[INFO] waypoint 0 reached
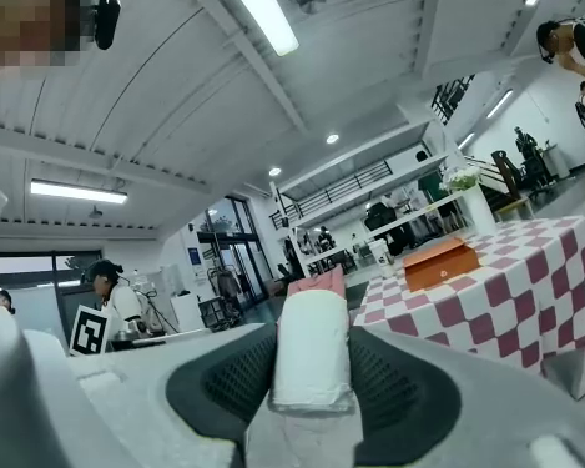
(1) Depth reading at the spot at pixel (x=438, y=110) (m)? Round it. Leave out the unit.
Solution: 3.9
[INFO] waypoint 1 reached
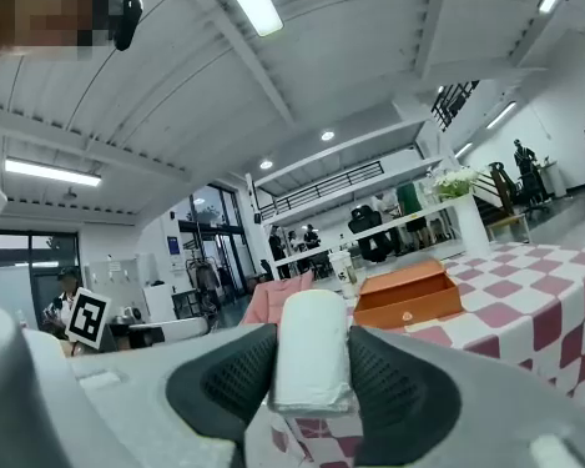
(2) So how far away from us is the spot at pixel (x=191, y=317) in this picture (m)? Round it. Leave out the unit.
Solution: 4.1
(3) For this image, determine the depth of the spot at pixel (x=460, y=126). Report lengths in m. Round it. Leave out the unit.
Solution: 3.1
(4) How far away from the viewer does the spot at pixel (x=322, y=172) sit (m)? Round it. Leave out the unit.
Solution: 2.1
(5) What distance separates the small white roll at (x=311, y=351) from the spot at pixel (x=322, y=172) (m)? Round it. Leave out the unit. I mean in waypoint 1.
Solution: 2.2
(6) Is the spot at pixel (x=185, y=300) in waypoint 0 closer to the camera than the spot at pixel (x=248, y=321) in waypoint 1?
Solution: No
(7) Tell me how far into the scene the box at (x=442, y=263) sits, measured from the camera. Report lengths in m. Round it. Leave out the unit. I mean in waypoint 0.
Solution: 0.5
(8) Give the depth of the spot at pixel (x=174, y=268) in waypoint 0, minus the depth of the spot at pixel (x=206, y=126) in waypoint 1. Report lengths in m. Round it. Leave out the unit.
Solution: 1.6
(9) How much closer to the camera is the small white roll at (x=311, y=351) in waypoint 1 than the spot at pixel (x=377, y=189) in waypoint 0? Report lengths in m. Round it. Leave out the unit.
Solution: 1.7
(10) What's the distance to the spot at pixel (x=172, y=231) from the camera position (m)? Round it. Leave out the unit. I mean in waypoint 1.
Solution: 4.5
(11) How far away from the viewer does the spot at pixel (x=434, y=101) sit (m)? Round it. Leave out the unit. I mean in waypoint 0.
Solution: 3.8
